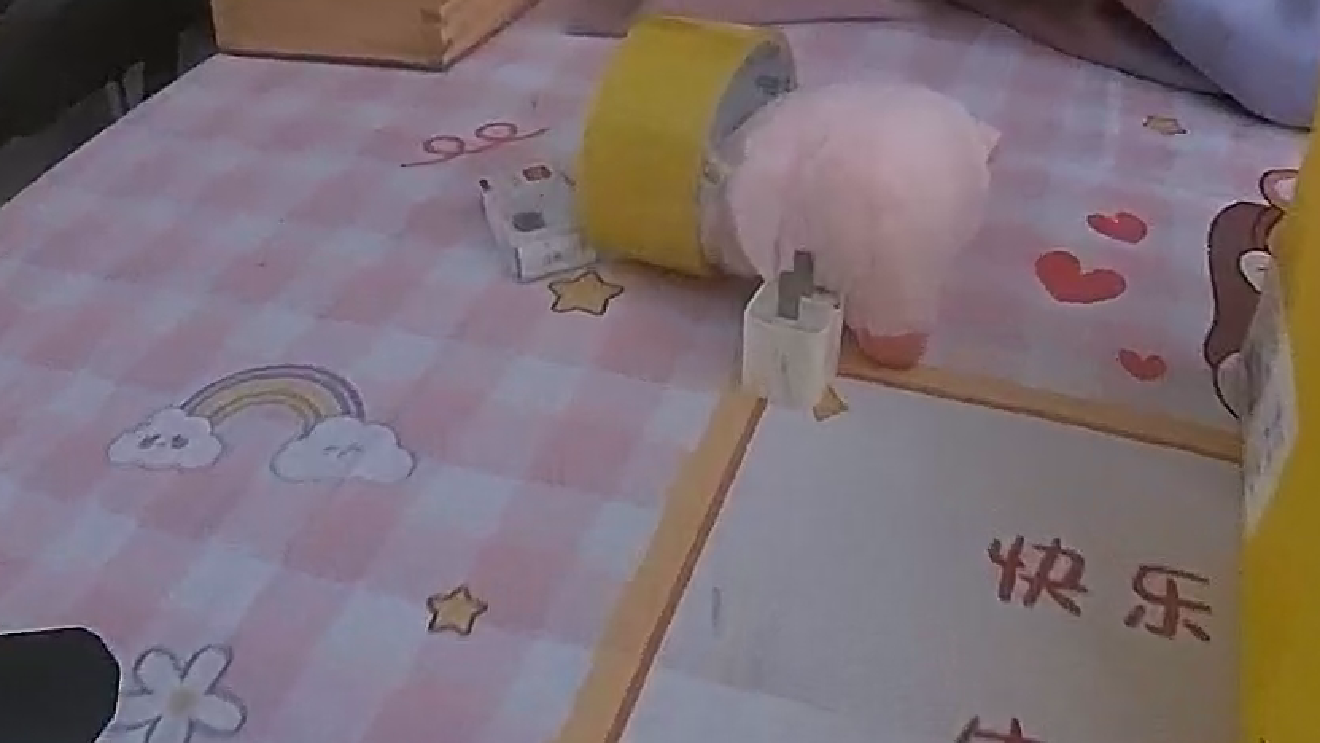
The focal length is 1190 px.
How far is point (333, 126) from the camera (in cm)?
49.3
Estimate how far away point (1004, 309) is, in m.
0.40
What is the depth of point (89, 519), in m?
0.32
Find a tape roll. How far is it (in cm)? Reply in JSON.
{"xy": [676, 91], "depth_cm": 35.9}
